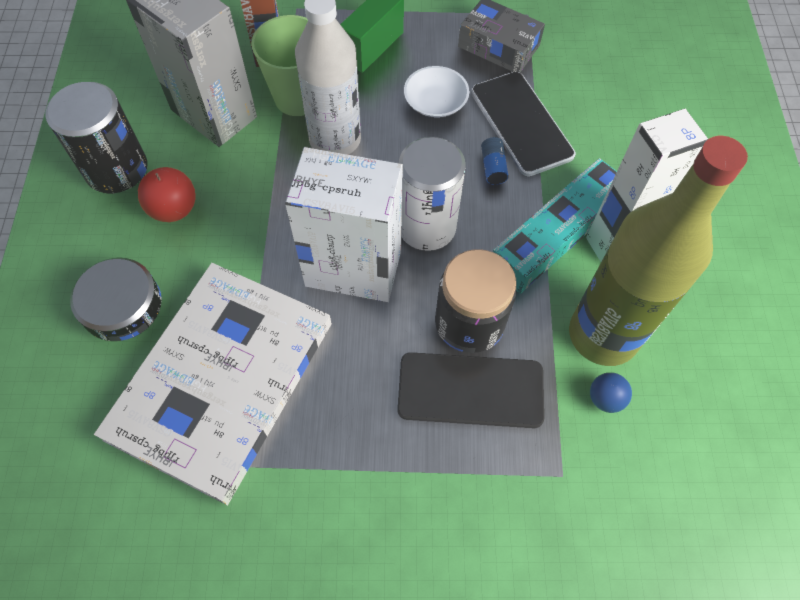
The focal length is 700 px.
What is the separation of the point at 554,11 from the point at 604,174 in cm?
30.4

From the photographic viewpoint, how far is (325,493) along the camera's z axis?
2.194 feet

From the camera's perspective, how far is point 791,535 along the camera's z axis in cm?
65.6

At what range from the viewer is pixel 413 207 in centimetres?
71.6

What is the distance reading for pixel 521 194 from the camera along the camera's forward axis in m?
0.823

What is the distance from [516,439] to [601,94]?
46.7 centimetres

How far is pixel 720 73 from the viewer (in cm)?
91.1

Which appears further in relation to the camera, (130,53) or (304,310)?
(130,53)

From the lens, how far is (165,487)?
0.670 meters

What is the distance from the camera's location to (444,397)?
0.703m

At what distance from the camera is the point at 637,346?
2.263 feet

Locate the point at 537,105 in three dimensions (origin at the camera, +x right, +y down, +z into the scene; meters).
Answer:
(0.170, -0.241, 0.873)

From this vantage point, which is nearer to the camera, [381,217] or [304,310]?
[381,217]

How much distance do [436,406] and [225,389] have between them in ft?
0.683

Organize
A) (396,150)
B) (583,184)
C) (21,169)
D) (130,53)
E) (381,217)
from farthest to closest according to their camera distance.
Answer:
(21,169)
(130,53)
(396,150)
(583,184)
(381,217)

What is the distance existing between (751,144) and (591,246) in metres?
0.259

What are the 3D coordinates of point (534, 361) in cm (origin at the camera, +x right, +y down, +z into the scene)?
(13.8, 6.3, 72.1)

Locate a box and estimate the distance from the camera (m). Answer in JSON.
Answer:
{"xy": [197, 63], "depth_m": 0.736}
